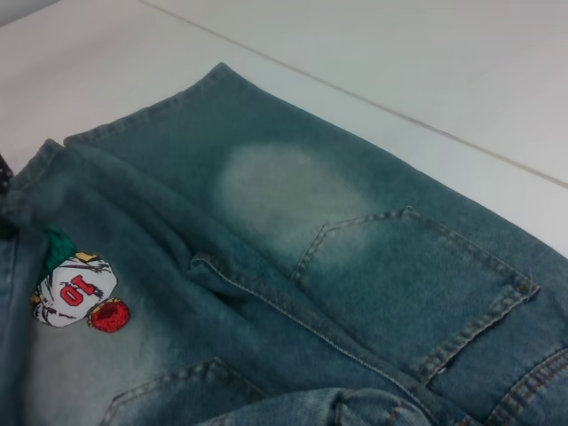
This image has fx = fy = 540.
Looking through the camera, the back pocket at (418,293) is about 13 inches away.
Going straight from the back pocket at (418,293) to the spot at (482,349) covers 2 inches.
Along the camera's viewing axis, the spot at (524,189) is 16 inches out.
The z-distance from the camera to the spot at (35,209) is 18 inches.
